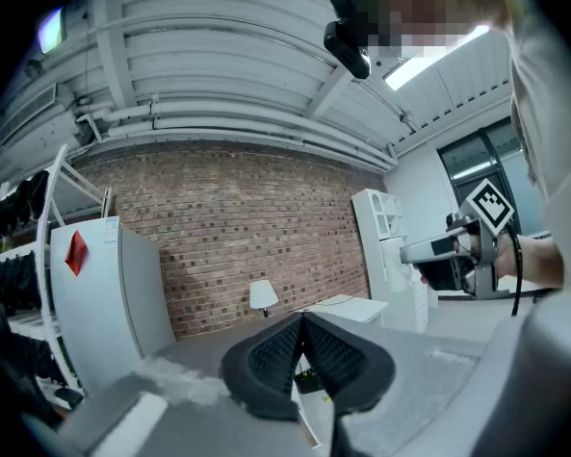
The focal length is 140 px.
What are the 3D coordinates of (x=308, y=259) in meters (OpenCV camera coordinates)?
(0.223, 0.299, 1.371)

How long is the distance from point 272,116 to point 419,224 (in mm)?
2475

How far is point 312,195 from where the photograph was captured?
156.9 cm

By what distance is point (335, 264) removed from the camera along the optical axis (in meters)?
1.48

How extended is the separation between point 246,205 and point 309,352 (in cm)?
127.4

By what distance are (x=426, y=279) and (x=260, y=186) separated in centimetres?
137.0

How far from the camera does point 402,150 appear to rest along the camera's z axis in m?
1.85

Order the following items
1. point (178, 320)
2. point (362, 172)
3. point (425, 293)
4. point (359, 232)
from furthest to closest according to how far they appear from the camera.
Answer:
1. point (362, 172)
2. point (359, 232)
3. point (425, 293)
4. point (178, 320)

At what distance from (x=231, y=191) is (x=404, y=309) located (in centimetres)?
204.1

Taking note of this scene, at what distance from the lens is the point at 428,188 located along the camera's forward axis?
160.1 centimetres

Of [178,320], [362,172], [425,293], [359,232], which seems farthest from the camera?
[362,172]

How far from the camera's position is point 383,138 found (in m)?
1.83

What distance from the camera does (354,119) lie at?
5.061 ft

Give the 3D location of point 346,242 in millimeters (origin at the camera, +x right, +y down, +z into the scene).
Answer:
(707, 165, 1600)

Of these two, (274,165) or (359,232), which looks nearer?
(274,165)

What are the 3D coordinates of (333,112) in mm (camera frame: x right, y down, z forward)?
(552, -1417, 1448)

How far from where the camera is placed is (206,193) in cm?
115.8

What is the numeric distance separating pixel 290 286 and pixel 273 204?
77.3 cm

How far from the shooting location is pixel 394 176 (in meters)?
2.11

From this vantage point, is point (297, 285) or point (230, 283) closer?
point (230, 283)

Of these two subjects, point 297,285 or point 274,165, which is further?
point 274,165

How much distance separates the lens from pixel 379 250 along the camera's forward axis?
139.5 cm

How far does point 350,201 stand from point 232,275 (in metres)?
1.64
